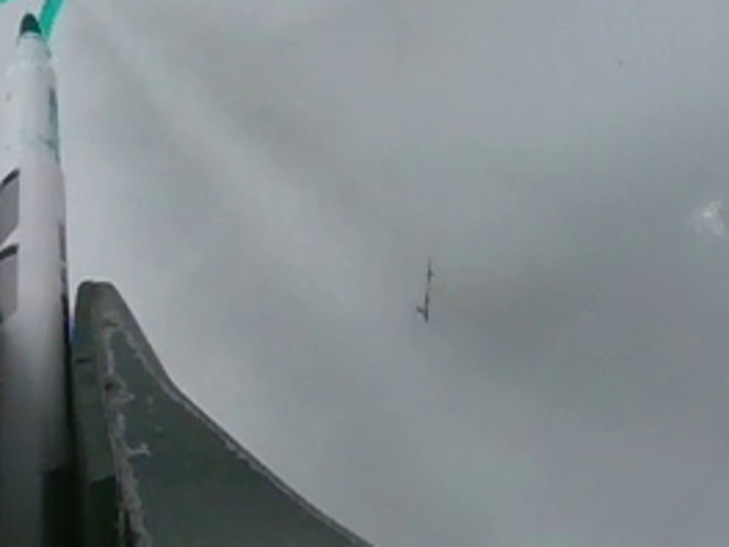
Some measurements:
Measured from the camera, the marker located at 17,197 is 14 centimetres away.
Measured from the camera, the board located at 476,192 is 18 centimetres away.
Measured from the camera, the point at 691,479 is 19 centimetres away.
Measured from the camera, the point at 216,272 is 21 centimetres away.
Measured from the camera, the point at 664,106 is 16 centimetres away.
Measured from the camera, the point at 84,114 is 21 centimetres away.
